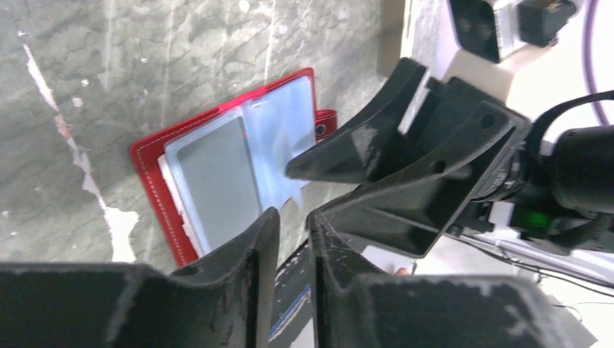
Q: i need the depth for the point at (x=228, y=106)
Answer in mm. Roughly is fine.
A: 195
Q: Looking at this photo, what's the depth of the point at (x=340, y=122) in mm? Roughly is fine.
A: 332
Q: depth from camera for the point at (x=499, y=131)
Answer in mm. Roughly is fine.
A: 155
